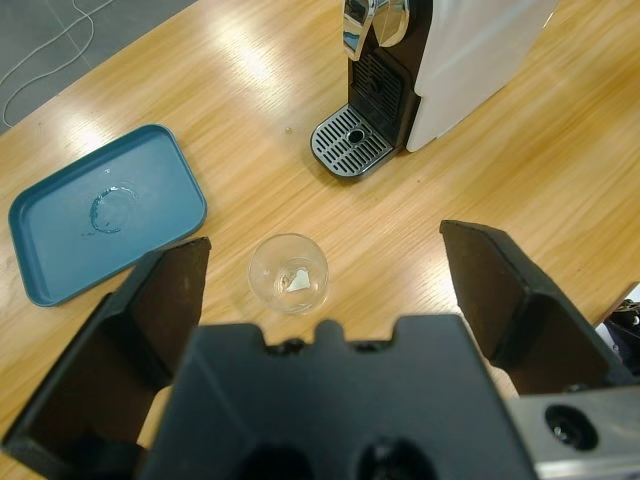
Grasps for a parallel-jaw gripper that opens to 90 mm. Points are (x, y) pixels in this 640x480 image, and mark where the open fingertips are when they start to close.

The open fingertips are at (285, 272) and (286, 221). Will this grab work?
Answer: Yes

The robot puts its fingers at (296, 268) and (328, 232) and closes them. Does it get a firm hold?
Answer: Yes

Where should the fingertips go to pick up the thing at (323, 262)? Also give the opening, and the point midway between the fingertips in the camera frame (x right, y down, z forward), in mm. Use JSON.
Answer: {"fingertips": [[251, 252], [329, 255]], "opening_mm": 90, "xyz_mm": [-42, -6, 340]}

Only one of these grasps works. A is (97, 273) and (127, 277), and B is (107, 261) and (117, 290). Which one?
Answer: B

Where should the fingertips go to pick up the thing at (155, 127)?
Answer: [[122, 256], [130, 277]]

